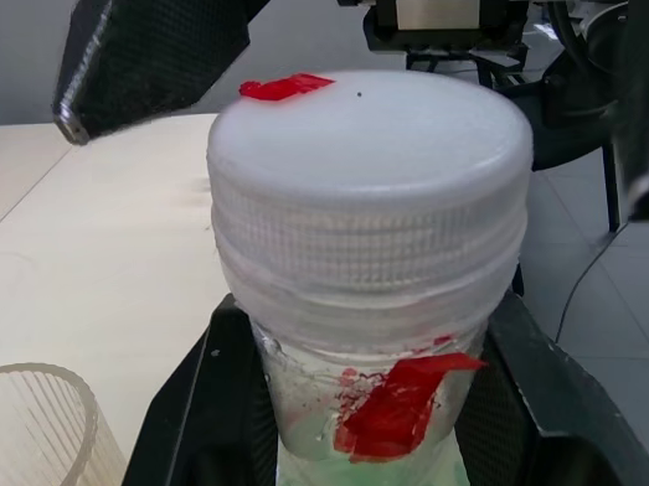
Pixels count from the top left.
Of the point at <8, 280> and the point at <457, 428>, which lies nearer to the camera? -> point at <457, 428>
Is the camera closer to the point at <577, 383> than to the point at <217, 56>? -> Yes.
Compare the point at <140, 479> with the point at <371, 39>: which one is closer to the camera? -> point at <140, 479>
For this image, determine the depth of the point at <433, 309>. In inches, please. -> 2.1
